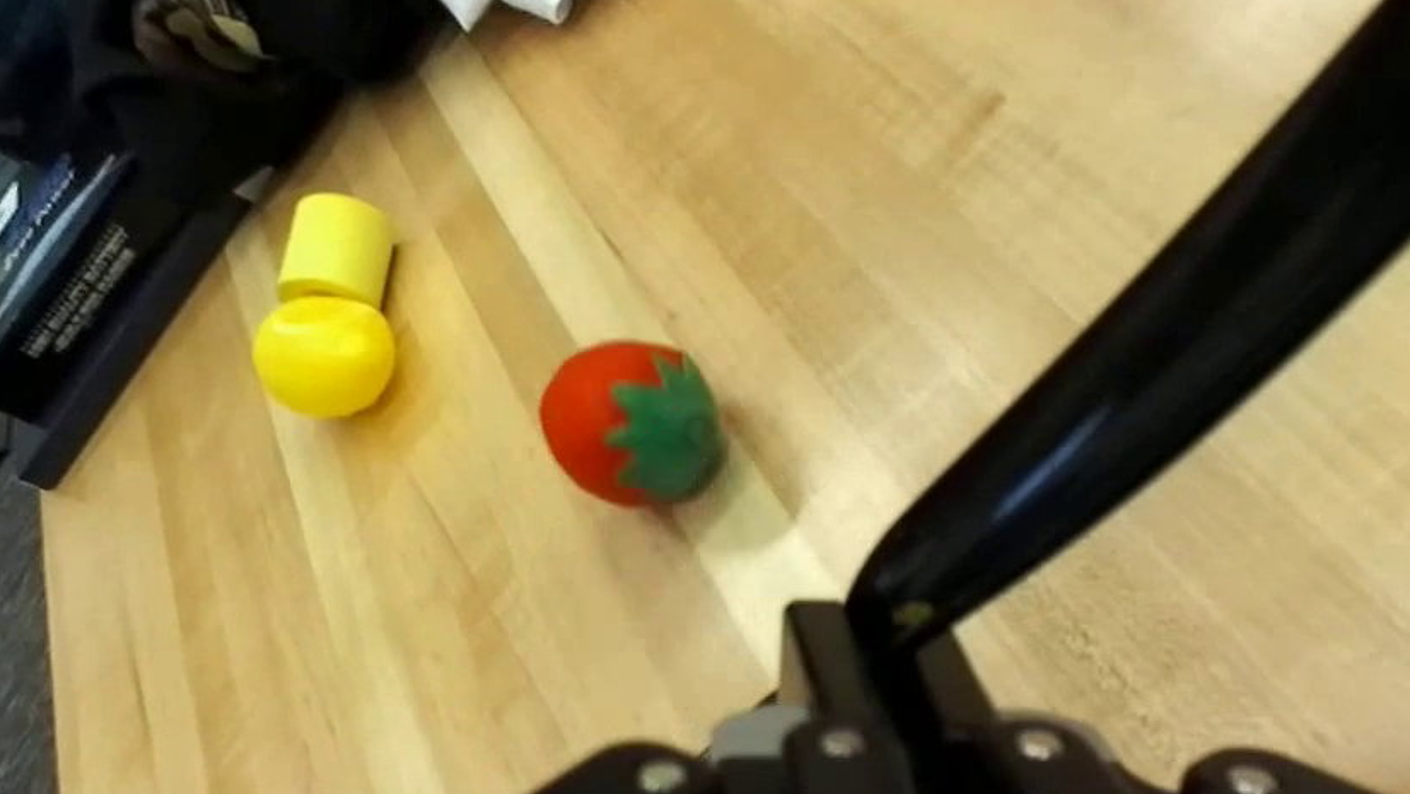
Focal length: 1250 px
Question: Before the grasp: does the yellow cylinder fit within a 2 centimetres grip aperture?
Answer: No

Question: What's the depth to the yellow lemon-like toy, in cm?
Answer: 42.8 centimetres

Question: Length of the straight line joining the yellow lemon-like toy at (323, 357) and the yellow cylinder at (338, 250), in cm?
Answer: 5.1 centimetres

